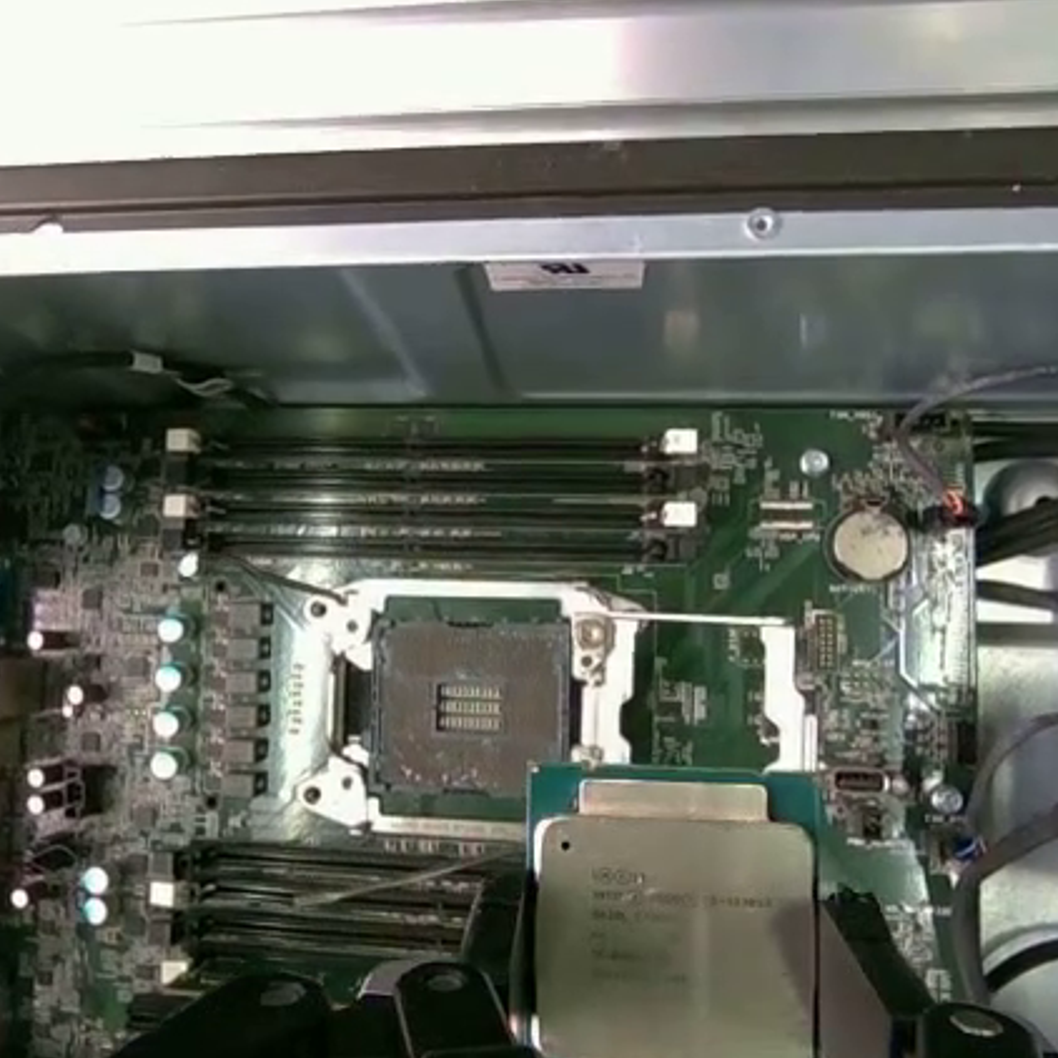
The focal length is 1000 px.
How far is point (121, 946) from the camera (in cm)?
29.6
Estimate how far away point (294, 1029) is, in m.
0.101
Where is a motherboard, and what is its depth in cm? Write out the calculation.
Position in the image: (317, 625)
Endpoints: (26, 752), (974, 655)
Size in pixels = sqrt((974 - 26)^2 + (752 - 655)^2) = 953 px
Real size: about 27.6 cm
Distance = focal length * real size / size in pixels = 1000 * 27.6 / 953 = 29.0 cm
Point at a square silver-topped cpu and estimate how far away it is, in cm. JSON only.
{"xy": [673, 923], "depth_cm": 14.3}
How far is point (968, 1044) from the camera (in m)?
0.097
